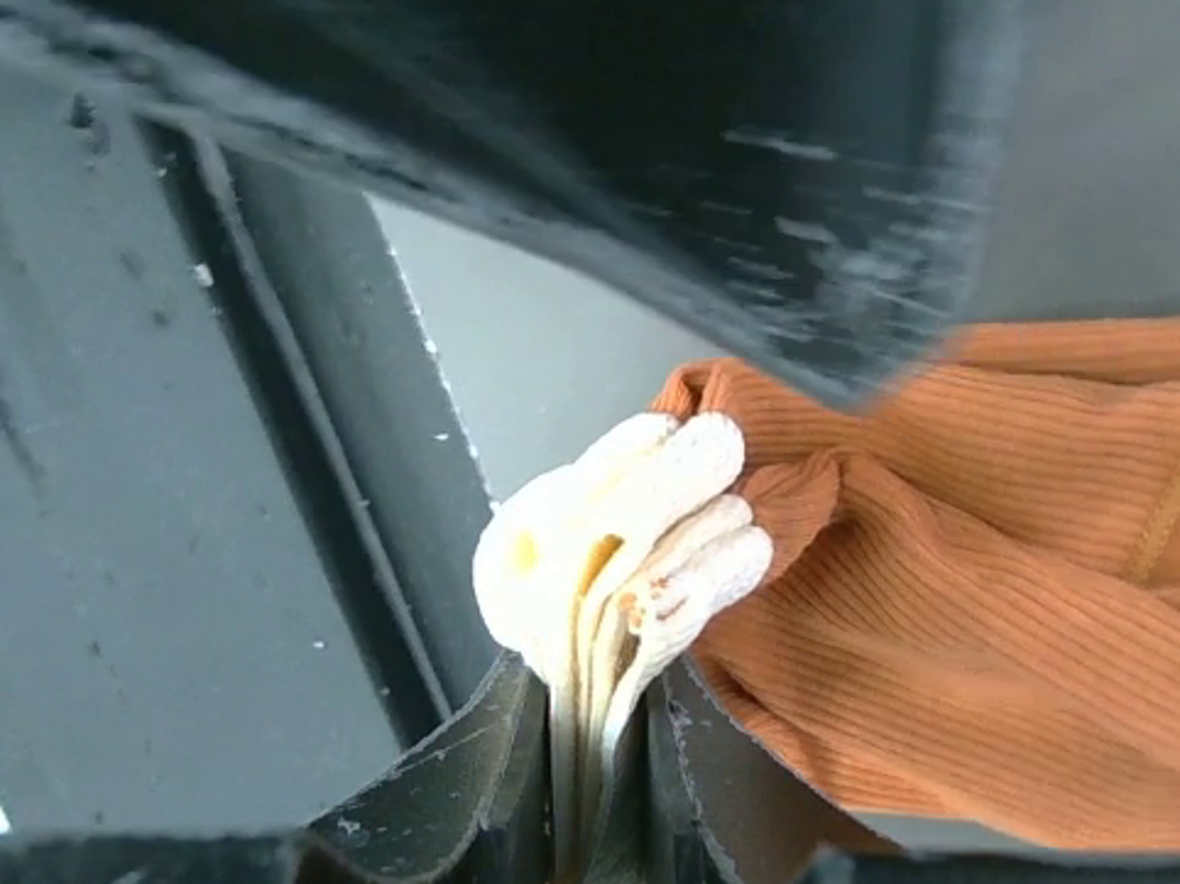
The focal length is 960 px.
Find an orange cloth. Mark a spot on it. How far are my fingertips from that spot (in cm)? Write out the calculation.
Where the fingertips would meet: pixel (602, 652), depth ~ 14.9 cm
Orange cloth: pixel (1080, 601), depth ~ 12.2 cm
Forward = object depth - fingertip depth = 12.2 - 14.9 = -2.7 cm
Right of the fingertips ~ 6.2 cm
Down from the fingertips ~ -1.0 cm
Total distance = sqrt(forward**2 + right**2 + down**2) = sqrt((-2.7)**2 + 6.2**2 + (-1.0)**2) = 6.8 cm
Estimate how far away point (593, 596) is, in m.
0.109
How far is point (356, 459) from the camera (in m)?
0.197
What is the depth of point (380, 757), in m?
0.201
